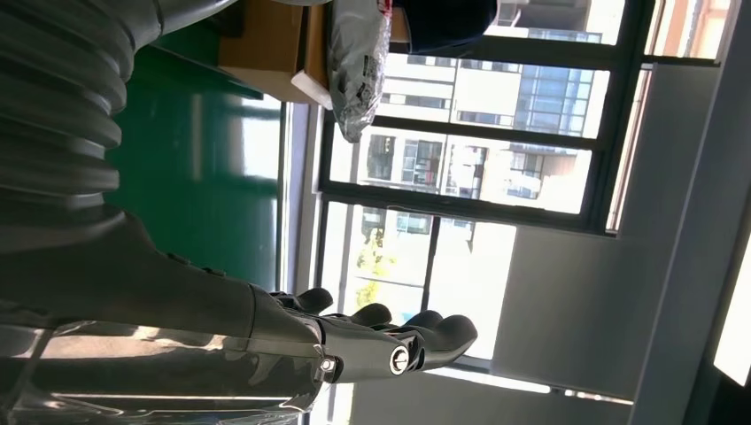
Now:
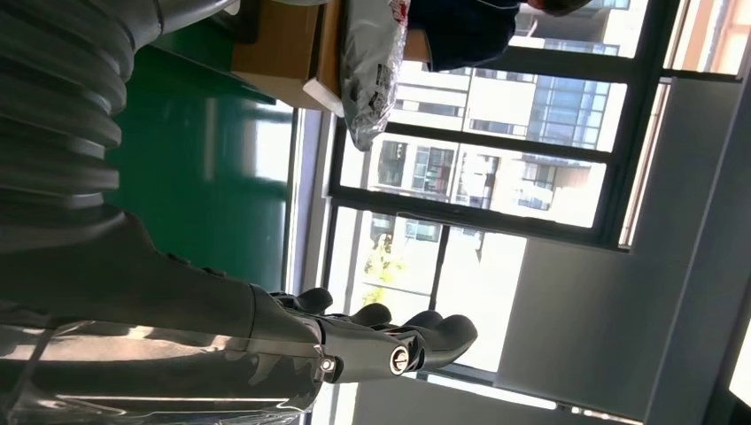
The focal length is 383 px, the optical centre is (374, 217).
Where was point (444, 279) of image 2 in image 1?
[436, 270]
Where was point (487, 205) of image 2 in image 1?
[477, 196]
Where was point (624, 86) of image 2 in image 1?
[607, 73]
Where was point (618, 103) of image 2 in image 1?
[602, 90]
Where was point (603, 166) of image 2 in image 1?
[589, 153]
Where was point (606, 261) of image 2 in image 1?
[594, 247]
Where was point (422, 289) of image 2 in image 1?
[415, 282]
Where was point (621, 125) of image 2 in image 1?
[605, 112]
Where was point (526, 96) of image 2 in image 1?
[511, 86]
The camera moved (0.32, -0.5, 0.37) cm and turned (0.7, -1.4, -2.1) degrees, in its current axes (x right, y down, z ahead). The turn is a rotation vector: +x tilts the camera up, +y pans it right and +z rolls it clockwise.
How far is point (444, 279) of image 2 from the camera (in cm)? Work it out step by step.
Match in image 1: (436, 270)
Lens distortion: small
Without the rotation = (436, 270) rotated by (-0.7, 1.4, 2.1) degrees = (444, 277)
Shift in y = 277 - 279 = -2 px, too small to triangulate
Depth by eye ≈ 259.4 cm
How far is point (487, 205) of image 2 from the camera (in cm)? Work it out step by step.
Match in image 1: (477, 196)
Lens distortion: small
Without the rotation = (477, 196) rotated by (-0.7, 1.4, 2.1) degrees = (488, 205)
Shift in x = 488 - 487 = 1 px, too small to triangulate
Depth by eye ≈ 247.6 cm
